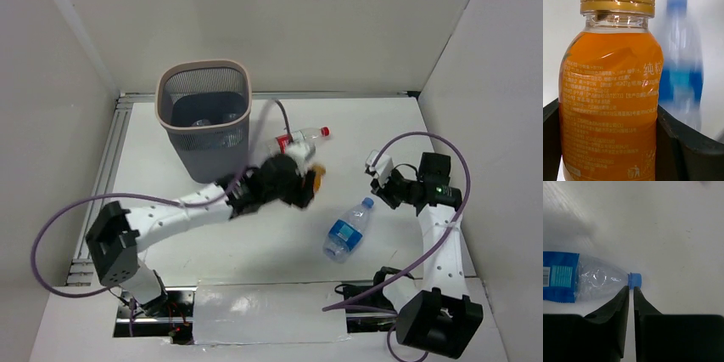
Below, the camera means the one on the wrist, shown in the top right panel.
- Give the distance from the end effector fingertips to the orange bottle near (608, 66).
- Distance from the fingertips to the orange bottle near (608, 66): 0.057 meters.
